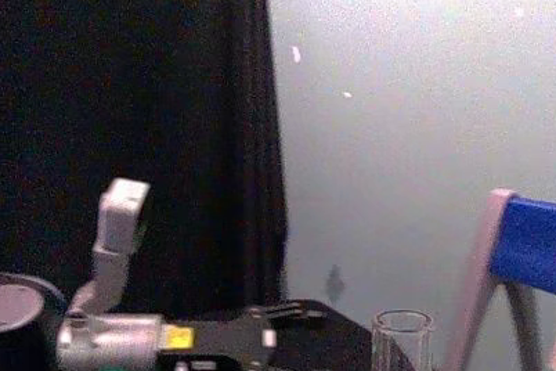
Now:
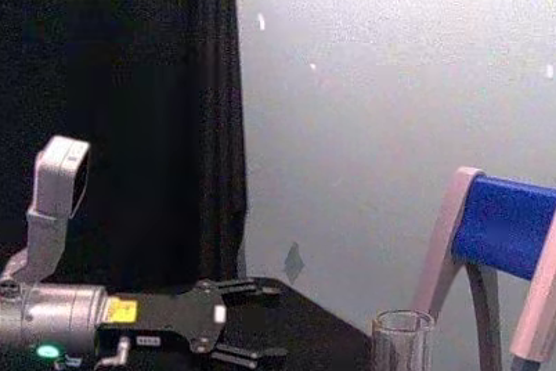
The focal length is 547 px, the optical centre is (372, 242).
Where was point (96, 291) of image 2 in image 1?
[154, 319]
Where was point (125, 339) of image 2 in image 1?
[182, 364]
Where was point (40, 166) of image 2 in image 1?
[106, 207]
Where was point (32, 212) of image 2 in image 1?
[98, 249]
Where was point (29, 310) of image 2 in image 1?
[96, 339]
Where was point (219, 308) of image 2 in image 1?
[268, 332]
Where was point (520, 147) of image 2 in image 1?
[553, 167]
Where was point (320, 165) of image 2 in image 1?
[357, 189]
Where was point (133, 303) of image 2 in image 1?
[189, 330]
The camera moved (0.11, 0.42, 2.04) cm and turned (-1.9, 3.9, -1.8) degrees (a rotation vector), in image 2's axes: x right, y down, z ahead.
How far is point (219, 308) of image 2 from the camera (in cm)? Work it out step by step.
Same point in image 1: (268, 332)
Lens distortion: small
Corrected for the turn = (268, 332) rotated by (1.9, -3.9, 1.8) degrees = (227, 311)
Parallax in x = 227 - 219 = 8 px, too small to triangulate
Depth by eye ≈ 46.8 cm
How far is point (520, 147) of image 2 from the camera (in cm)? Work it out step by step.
Same point in image 1: (553, 167)
Lens distortion: small
Corrected for the turn = (553, 167) rotated by (1.9, -3.9, 1.8) degrees = (516, 155)
Parallax in y = 155 - 147 = 8 px, too small to triangulate
Depth by eye ≈ 53.6 cm
